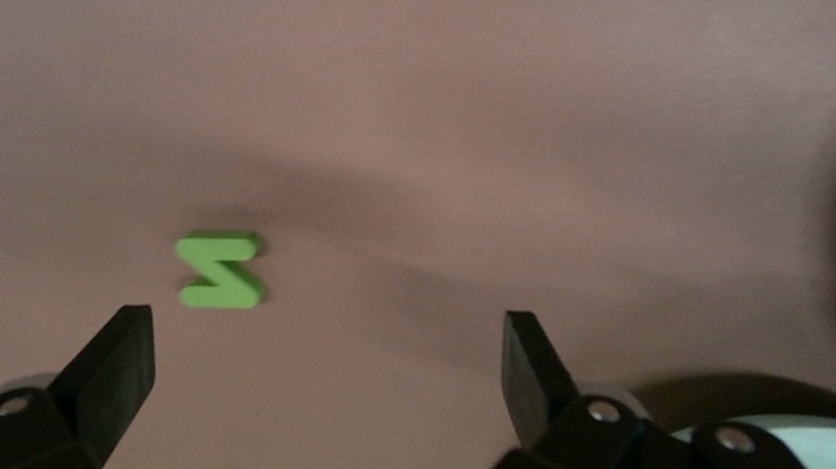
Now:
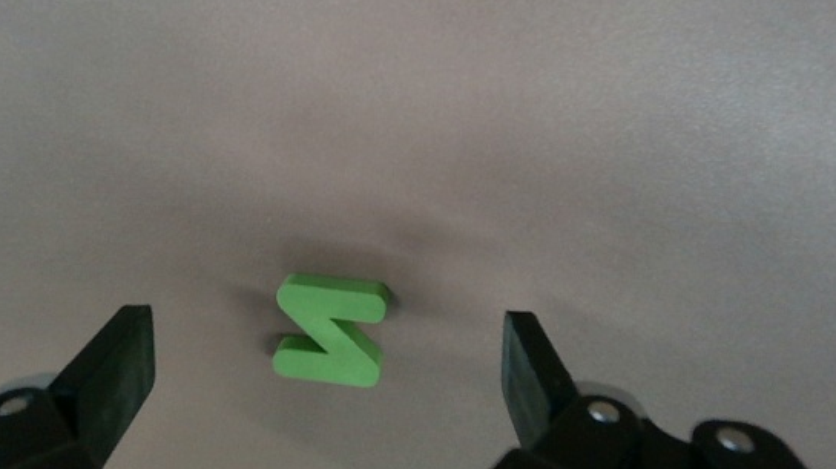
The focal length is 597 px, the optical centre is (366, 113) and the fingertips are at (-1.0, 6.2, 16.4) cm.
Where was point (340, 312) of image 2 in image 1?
[223, 255]
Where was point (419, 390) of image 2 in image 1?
[291, 306]
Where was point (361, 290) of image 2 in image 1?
[236, 237]
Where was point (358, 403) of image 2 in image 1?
[243, 320]
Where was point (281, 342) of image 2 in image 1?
[185, 281]
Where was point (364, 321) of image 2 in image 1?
[240, 259]
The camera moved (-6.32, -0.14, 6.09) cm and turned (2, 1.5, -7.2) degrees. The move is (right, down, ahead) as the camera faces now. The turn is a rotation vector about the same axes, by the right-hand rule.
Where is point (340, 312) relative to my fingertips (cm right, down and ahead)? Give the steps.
In image 1: (223, 255)
Lens distortion: small
With the camera's turn undone = (223, 255) rotated by (-2, -1.5, 7.2) degrees = (187, 258)
Shift in x = 187 - 340 = -153 px
Pixels from centre = 187 - 366 = -179 px
Depth = (focal length * move right - pixels from centre * move ahead) / shift = (597 * (-6.32) - (-179) * 6.09) / (-153) = (-3773.04 - (-1090.11)) / (-153) = -2682.93 / (-153) = 17.5 cm
Right of the camera = (x - centre x) * depth / focal length = (340 - 366) * 17.5 / 597 = -0.8 cm
Down from the camera = (y - centre y) * depth / focal length = (312 - 113) * 17.5 / 597 = 5.8 cm
From the fingertips = (right, down, depth) - fingertips = (-0.8, 5.8, 17.5) - (-1.0, 6.2, 16.4) = (0.2, -0.4, 1.1) cm
Would the fingertips close on that exact spot? maybe
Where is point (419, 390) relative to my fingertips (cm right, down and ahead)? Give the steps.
In image 1: (291, 306)
Lens distortion: small
With the camera's turn undone = (291, 306) rotated by (-2, -1.5, 7.2) degrees = (249, 318)
Shift in x = 249 - 419 = -170 px
Pixels from centre = 249 - 366 = -117 px
Depth = (focal length * move right - pixels from centre * move ahead) / shift = (597 * (-6.32) - (-117) * 6.09) / (-170) = (-3773.04 - (-712.53)) / (-170) = -3060.51 / (-170) = 18.0 cm
Right of the camera = (x - centre x) * depth / focal length = (419 - 366) * 18.0 / 597 = 1.6 cm
Down from the camera = (y - centre y) * depth / focal length = (390 - 113) * 18.0 / 597 = 8.4 cm
From the fingertips = (right, down, depth) - fingertips = (1.6, 8.4, 18.0) - (-1.0, 6.2, 16.4) = (2.6, 2.2, 1.6) cm
Would the fingertips close on that exact spot? no
